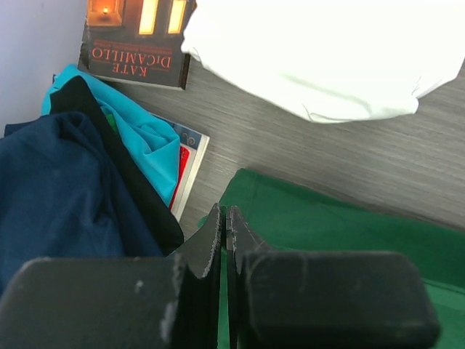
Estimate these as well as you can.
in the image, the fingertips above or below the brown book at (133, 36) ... Below
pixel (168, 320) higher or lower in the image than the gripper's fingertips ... Lower
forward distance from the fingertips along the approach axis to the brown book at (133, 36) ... 246 millimeters
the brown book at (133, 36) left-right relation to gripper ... Left
